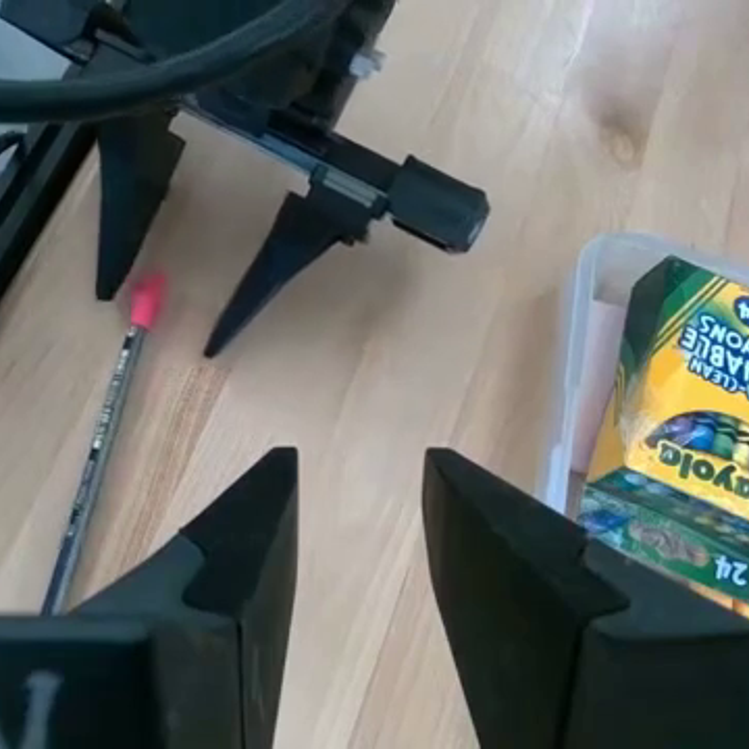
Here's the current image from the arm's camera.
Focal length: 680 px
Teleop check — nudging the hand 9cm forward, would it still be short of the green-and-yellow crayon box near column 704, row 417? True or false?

true

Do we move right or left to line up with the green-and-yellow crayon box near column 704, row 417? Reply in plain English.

To bring the tool in line with the green-and-yellow crayon box near column 704, row 417, nudge it right.

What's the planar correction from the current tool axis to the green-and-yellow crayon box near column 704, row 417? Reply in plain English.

The sideways and vertical offset from the gripper's axis to the green-and-yellow crayon box near column 704, row 417 is 13.9cm right and 4.5cm down.

